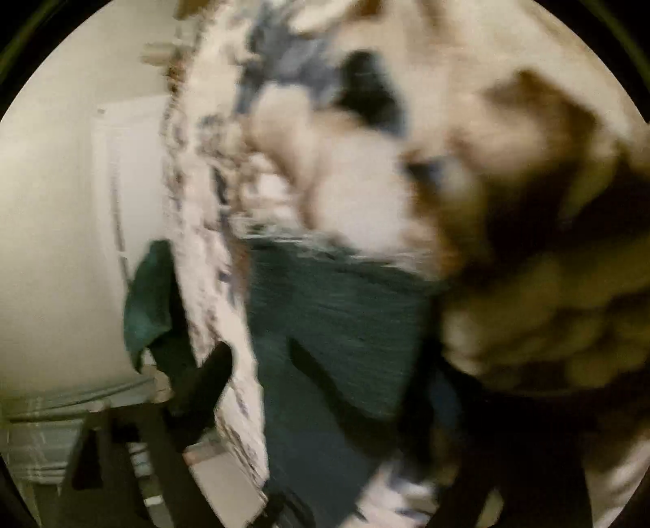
Q: Order pixel column 157, row 121 and pixel column 128, row 368 by distance to the camera: which is closest? Tell me briefly.
A: Going with pixel column 157, row 121.
Q: please estimate depth for the hanging teal cloth at column 148, row 301
Round it. Tell me briefly.
A: Somewhere near 93 centimeters.
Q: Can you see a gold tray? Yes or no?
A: No.
